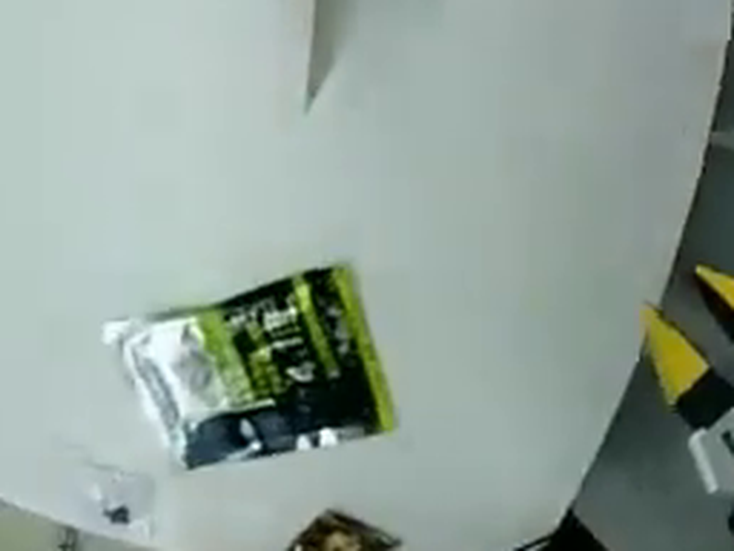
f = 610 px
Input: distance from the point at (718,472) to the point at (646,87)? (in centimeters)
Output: 20.3
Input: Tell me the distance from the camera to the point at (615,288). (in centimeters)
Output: 34.0
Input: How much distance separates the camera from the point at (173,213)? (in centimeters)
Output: 32.3
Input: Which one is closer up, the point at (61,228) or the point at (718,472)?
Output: point at (718,472)
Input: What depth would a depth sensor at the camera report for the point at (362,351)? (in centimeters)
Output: 35.1
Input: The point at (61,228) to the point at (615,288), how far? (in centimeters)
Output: 33.0
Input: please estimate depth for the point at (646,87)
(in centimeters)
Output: 30.0
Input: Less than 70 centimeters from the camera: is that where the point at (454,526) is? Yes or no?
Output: Yes.
